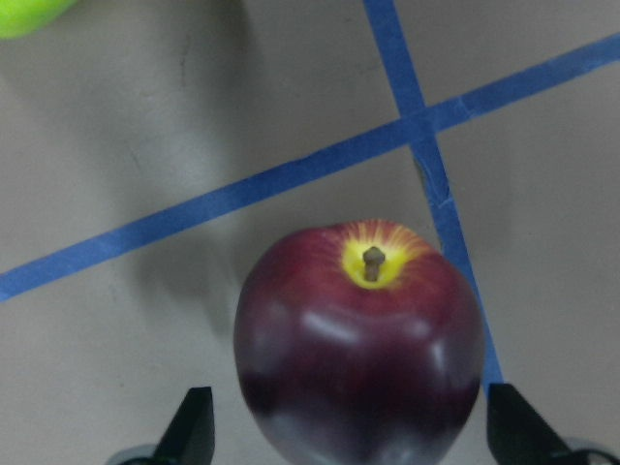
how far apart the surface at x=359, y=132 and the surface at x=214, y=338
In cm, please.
About 9.9 cm.
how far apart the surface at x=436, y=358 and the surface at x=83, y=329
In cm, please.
About 13.4 cm.
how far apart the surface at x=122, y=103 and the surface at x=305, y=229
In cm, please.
About 7.7 cm.
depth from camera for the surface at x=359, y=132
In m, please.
About 0.163 m.
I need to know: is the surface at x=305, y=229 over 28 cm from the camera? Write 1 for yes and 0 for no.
0
